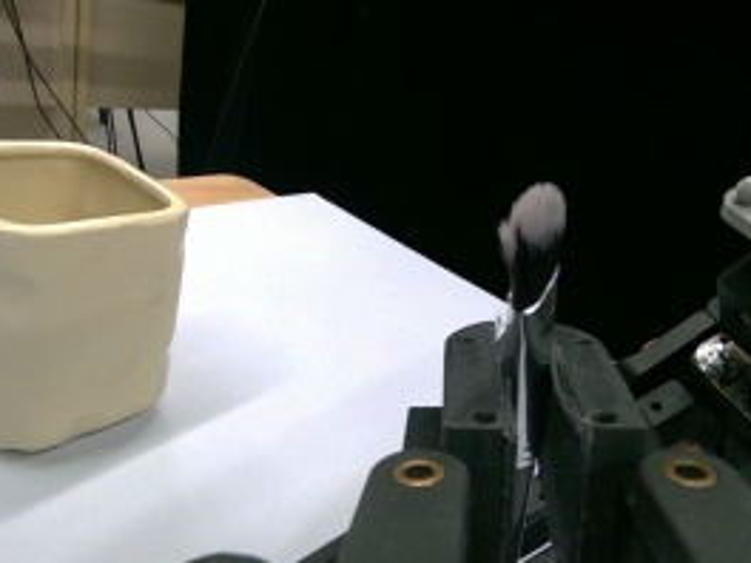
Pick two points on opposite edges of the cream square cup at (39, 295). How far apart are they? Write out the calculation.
Physical size ≈ 13.4 cm
Endpoints: (39, 140), (39, 450)
Apparent size = 450 - 140 = 310 px
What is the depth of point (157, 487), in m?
0.27
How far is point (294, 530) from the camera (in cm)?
27.2
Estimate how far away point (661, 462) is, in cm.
7.4
